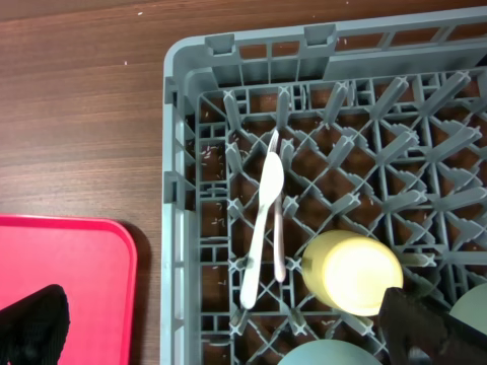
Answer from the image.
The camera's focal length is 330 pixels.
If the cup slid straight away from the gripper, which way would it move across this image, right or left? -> right
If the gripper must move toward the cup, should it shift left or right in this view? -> right
